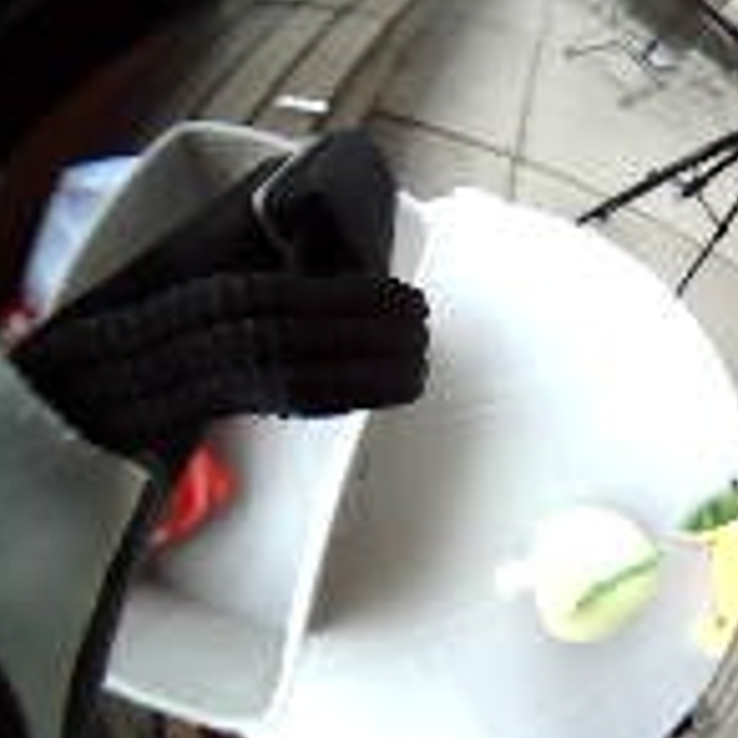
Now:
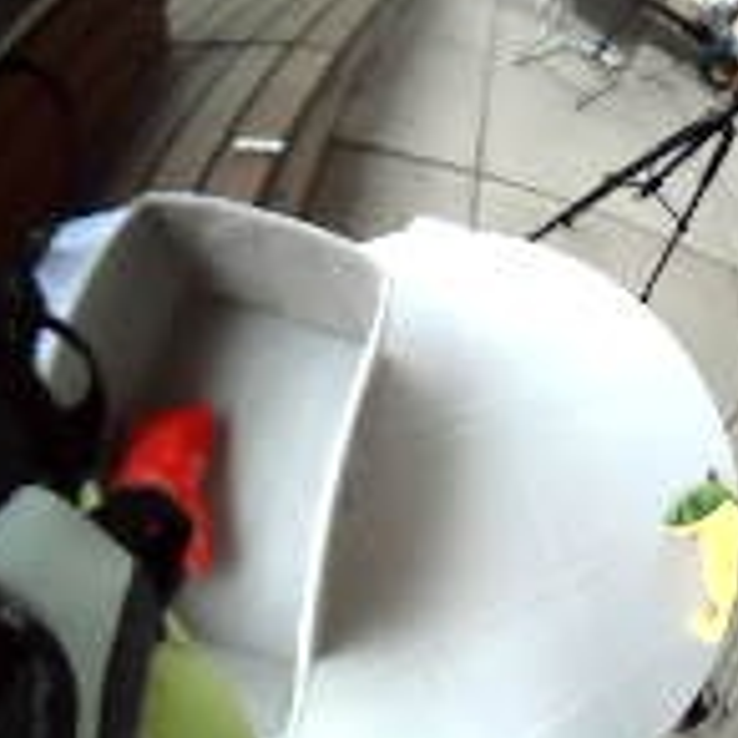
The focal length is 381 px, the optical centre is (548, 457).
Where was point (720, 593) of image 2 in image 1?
[729, 606]
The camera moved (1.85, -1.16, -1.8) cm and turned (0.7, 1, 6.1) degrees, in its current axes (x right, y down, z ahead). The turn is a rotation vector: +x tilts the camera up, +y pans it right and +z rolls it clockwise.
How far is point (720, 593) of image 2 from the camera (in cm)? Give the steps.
Match in image 1: (729, 606)
Lens distortion: too large to triangulate
Depth ≈ 53.7 cm
